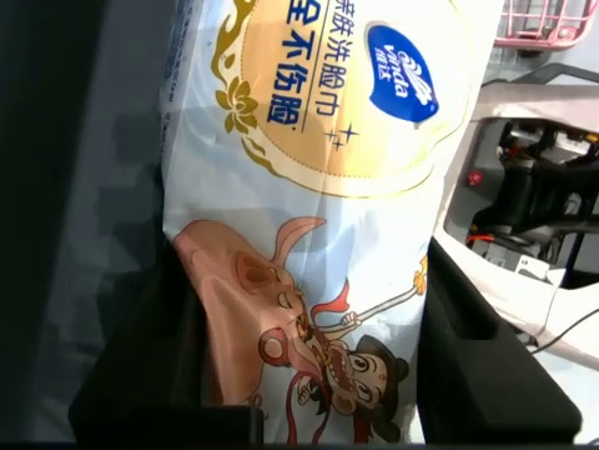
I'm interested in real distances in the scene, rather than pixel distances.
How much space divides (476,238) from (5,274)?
3.048 ft

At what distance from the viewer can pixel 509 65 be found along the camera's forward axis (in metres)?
1.071

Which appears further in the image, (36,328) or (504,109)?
(504,109)

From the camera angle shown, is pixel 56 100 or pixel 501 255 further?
pixel 501 255

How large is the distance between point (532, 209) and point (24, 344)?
40.20 inches

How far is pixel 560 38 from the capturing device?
3.529ft

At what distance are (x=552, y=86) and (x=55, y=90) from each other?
1117 millimetres

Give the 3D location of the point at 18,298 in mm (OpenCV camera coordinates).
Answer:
(-149, 39, 205)

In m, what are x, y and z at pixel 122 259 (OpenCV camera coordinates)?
(-0.091, 0.018, 0.205)

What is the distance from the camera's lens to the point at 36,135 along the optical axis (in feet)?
0.681

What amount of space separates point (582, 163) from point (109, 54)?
1.045m

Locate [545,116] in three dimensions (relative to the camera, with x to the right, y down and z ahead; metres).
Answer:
(0.568, -0.250, 1.000)

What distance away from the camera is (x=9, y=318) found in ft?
0.671

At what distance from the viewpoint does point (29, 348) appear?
0.667 feet

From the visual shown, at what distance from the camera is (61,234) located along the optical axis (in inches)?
8.16

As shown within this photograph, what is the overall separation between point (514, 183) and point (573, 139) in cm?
18.0

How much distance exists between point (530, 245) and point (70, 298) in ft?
3.270

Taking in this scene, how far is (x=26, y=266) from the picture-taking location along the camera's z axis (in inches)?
8.11

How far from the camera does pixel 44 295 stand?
8.08 inches

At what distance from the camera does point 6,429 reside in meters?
0.201
